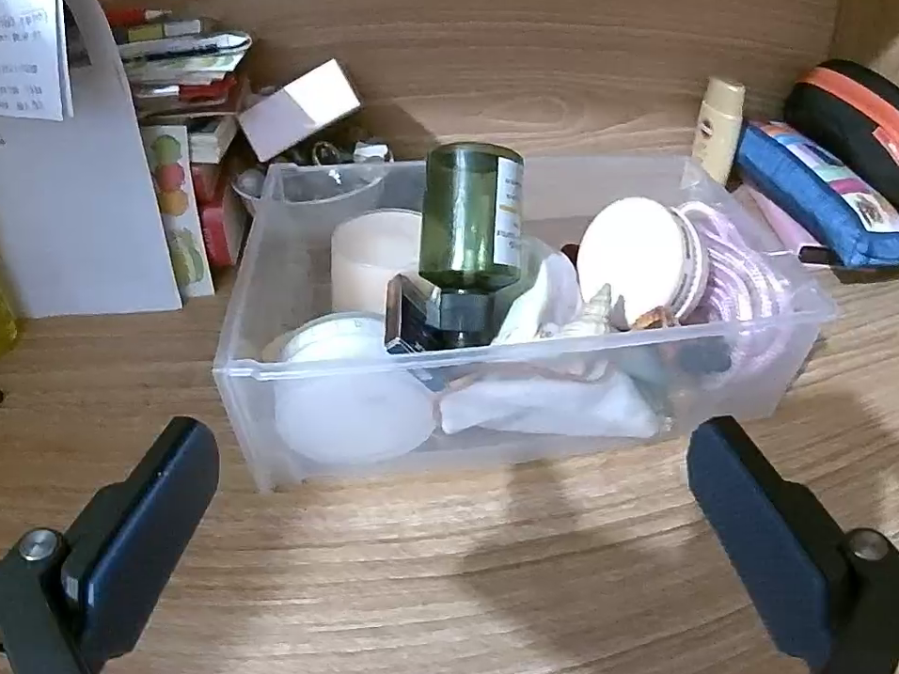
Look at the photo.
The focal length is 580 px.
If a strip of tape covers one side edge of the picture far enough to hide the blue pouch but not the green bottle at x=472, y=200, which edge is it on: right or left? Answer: right
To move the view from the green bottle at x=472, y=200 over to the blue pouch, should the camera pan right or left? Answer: right
